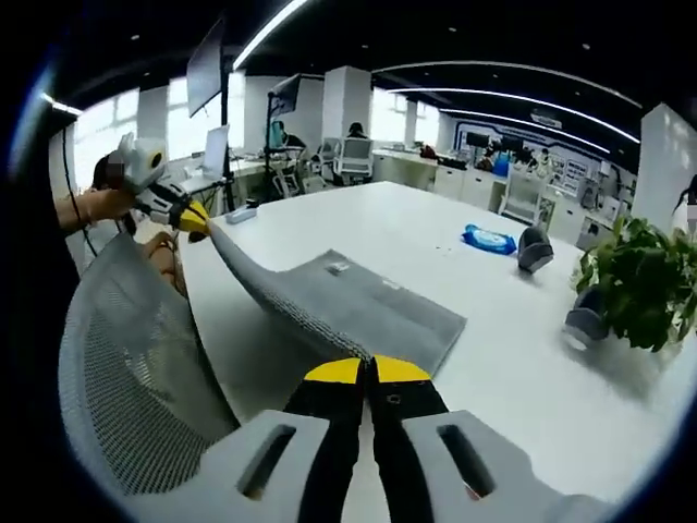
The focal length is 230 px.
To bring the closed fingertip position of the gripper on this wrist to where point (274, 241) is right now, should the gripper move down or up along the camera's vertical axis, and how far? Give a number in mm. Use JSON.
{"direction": "up", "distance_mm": 92}

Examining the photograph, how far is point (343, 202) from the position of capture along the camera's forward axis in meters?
0.95

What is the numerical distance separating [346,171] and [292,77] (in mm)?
1726

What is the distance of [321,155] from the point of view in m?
4.00

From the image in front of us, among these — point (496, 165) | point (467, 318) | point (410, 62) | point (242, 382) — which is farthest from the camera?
point (410, 62)

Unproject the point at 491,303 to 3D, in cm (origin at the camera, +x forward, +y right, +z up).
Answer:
(41.0, 26.8, -10.0)

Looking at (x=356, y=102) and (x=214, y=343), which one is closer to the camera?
(x=214, y=343)

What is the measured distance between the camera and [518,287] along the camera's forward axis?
1.506 ft

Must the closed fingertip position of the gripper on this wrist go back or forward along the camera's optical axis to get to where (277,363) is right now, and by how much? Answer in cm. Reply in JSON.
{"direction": "forward", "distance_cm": 15.4}

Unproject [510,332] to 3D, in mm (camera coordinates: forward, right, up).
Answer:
(336, 270, -142)

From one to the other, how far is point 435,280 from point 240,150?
4807 mm

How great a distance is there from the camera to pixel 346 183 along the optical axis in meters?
3.50

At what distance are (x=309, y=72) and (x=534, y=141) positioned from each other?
614.3 centimetres

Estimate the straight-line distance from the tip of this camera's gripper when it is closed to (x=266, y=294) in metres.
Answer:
0.10

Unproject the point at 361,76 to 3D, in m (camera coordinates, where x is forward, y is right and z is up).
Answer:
(3.766, 0.005, 3.726)

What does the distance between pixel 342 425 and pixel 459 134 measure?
25.302 ft

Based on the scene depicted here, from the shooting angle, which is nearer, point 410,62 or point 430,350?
point 430,350

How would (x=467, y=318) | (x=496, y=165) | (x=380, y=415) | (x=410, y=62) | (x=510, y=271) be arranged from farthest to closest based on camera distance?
(x=410, y=62) → (x=496, y=165) → (x=510, y=271) → (x=467, y=318) → (x=380, y=415)

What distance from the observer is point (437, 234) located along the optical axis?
700 mm

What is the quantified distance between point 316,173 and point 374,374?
446.1 cm

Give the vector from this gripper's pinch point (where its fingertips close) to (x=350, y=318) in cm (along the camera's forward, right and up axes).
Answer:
(23.8, -2.9, -4.9)

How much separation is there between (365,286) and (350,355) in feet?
1.06

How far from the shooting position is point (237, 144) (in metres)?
3.79

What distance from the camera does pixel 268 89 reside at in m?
3.69

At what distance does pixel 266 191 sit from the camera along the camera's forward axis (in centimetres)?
233.6

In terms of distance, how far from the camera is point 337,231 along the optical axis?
67.5 cm
